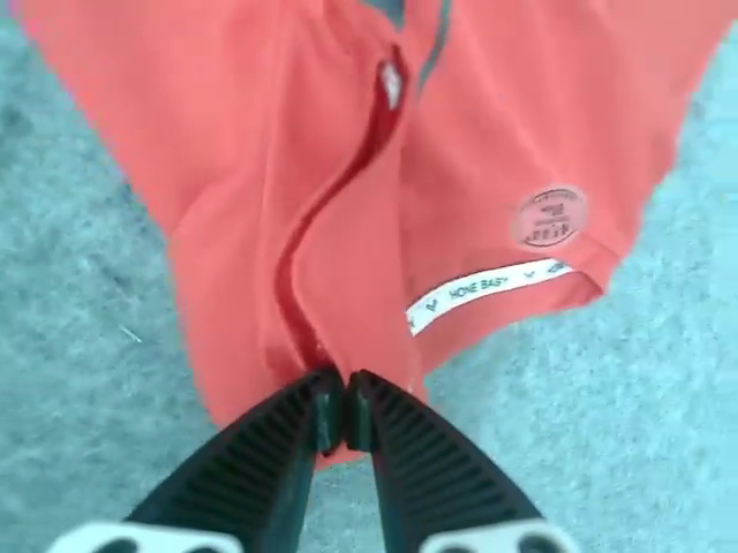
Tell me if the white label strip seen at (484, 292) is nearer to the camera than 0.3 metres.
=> Yep.
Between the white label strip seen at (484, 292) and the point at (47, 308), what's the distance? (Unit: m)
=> 0.130
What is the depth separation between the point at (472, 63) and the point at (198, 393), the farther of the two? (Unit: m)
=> 0.030
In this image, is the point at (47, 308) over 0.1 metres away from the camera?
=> Yep.
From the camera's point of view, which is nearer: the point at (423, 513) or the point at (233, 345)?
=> point at (423, 513)
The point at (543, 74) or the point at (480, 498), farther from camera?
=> point at (543, 74)
